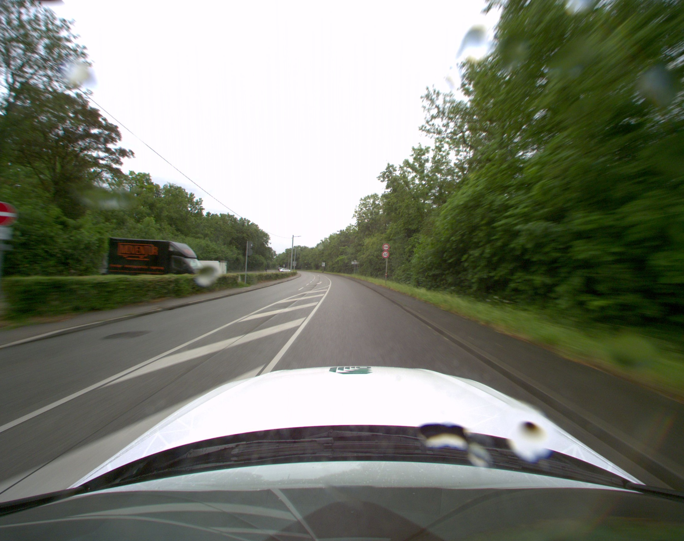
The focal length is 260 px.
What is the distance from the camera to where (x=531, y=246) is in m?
7.62

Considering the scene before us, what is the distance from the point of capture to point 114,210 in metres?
36.1

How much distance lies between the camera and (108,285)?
8738mm

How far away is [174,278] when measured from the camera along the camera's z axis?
39.9ft

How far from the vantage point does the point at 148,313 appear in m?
8.63

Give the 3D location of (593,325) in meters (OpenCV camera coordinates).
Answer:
(5.70, 1.28, 5.91)

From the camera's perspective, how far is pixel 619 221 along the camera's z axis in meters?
4.71

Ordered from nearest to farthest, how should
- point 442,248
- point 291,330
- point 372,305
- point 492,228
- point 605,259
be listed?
1. point 605,259
2. point 291,330
3. point 492,228
4. point 372,305
5. point 442,248

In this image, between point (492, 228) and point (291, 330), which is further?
point (492, 228)

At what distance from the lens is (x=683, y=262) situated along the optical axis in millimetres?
3844

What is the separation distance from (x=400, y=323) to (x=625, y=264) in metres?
4.82

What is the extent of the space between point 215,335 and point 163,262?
13.4 metres

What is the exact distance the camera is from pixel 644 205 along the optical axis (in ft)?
14.9

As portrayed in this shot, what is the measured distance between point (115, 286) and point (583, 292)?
14.7 m

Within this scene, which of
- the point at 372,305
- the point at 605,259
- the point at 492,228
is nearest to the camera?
the point at 605,259

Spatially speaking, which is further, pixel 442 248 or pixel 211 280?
pixel 211 280

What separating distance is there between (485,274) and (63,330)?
12506mm

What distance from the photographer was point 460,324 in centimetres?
658

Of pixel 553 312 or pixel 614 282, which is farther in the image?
pixel 553 312

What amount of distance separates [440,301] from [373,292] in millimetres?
7357

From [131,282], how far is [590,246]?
45.7ft

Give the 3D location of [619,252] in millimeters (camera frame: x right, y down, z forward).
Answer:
(5274, -309, 4954)

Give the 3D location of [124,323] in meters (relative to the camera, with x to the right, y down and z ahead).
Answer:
(-6.33, 1.53, 7.27)
